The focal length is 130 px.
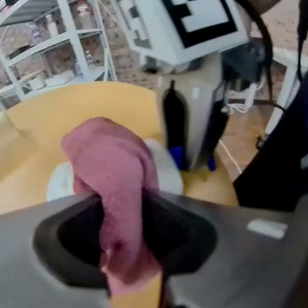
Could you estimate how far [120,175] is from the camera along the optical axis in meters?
0.092

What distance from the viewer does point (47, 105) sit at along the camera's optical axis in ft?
1.203

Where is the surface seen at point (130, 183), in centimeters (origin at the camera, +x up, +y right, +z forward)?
(-2.1, -1.6, 9.4)

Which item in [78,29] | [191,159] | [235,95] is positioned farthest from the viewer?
[235,95]

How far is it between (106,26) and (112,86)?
3.752 feet

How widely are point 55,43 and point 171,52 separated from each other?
108.2cm

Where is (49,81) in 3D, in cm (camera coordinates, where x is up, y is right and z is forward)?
(65.7, -95.1, 84.3)

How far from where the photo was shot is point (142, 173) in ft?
0.335

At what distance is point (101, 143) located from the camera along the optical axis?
9.7 cm

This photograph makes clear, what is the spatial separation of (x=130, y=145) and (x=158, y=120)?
0.604 ft

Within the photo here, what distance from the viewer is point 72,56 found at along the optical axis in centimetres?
106.7

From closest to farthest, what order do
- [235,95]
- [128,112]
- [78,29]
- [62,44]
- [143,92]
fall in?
[128,112] → [143,92] → [78,29] → [62,44] → [235,95]

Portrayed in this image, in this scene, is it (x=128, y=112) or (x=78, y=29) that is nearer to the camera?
(x=128, y=112)

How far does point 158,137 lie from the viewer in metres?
0.243

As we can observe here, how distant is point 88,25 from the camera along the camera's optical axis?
2.369 feet

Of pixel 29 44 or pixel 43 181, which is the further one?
pixel 29 44

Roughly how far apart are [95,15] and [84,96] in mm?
1180

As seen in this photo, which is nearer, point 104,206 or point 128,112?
point 104,206

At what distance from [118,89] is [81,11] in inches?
44.25

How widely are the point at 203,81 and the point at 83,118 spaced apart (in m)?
0.300

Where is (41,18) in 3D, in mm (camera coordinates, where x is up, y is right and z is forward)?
(1501, -1180, 607)

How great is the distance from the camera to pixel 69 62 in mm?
1121

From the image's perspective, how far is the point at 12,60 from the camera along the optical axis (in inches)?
20.96
